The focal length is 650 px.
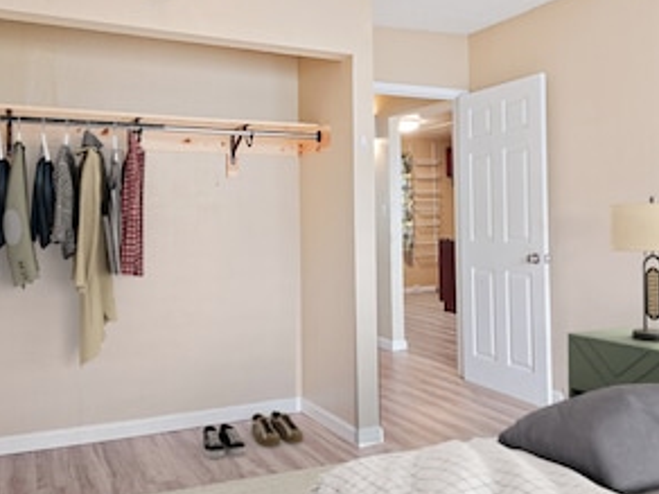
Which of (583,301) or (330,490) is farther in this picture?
(583,301)

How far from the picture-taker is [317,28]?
338 centimetres

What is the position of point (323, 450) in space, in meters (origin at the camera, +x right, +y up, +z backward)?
(-0.03, -1.05, -3.44)

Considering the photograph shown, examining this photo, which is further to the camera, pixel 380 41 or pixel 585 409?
pixel 380 41

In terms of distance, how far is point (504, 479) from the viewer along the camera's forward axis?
1.51 metres

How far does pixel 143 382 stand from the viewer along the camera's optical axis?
3699mm

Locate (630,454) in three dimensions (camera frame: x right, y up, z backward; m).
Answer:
(0.68, -0.46, -1.49)

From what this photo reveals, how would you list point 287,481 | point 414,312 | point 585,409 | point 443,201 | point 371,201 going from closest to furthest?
point 585,409 < point 287,481 < point 371,201 < point 414,312 < point 443,201

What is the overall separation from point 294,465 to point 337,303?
3.01 ft

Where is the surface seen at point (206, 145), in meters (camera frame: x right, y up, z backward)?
(-0.72, 0.60, -3.81)

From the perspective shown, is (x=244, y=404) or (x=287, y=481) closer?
(x=287, y=481)

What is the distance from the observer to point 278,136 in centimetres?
397

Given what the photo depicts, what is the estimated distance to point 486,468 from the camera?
5.21 feet

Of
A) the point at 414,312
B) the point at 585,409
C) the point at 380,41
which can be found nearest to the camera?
the point at 585,409

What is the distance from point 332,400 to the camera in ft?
12.4

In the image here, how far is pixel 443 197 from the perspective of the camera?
1040cm

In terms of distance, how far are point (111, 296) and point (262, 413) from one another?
118cm

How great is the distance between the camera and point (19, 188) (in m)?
3.15

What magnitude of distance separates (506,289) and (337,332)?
4.44 feet

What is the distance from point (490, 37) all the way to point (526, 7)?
0.42 meters

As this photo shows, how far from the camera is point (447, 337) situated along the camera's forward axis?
6.65m

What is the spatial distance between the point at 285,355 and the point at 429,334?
3.04 m

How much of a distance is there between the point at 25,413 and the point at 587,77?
3666 millimetres
